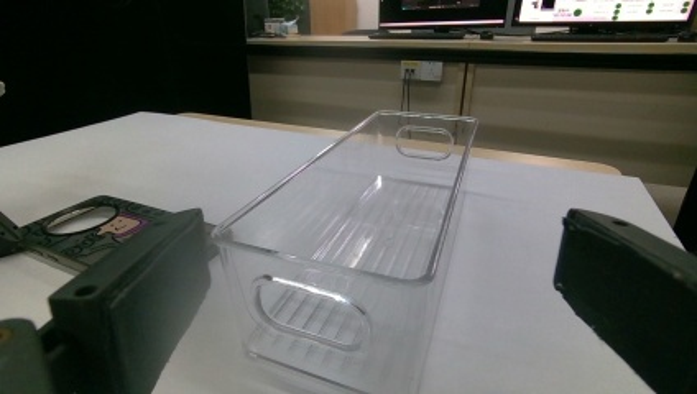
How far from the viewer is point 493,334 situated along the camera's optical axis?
19.9cm

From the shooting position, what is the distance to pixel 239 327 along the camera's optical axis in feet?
0.579

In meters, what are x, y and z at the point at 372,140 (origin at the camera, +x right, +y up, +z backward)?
(0.024, 0.055, -0.351)

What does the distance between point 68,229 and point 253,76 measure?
1643mm

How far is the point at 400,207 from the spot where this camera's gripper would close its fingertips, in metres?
0.221

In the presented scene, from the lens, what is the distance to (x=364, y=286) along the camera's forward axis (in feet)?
0.446

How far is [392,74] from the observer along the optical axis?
1.533 metres

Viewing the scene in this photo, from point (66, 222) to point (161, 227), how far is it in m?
0.315

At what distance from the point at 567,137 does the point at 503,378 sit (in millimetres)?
1482

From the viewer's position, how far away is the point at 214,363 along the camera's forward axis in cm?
18.4

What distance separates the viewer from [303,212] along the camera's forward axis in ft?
0.774

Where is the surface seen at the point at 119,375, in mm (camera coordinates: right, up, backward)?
(-38, -29, -58)

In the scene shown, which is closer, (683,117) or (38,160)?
(38,160)

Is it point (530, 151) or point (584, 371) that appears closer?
point (584, 371)

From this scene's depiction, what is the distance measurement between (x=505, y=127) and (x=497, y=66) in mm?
245

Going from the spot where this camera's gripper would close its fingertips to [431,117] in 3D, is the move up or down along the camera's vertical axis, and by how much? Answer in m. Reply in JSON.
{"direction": "up", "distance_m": 0.083}

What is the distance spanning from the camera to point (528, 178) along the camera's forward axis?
0.382m

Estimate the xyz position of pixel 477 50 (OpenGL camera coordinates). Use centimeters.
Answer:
(41.3, 46.7, -113.4)

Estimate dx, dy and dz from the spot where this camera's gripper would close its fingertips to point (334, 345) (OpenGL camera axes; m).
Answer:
(-0.015, -0.059, -0.043)

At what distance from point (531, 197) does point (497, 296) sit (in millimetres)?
157

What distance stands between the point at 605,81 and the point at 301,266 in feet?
5.017

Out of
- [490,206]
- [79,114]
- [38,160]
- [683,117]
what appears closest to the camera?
[490,206]

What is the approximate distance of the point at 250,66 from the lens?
1783 millimetres

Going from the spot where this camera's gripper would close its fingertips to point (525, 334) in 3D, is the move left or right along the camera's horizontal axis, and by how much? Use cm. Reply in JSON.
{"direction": "right", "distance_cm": 9.0}

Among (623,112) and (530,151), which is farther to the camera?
(530,151)

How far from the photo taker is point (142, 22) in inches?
50.38

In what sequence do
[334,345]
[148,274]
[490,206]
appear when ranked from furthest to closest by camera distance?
1. [490,206]
2. [334,345]
3. [148,274]
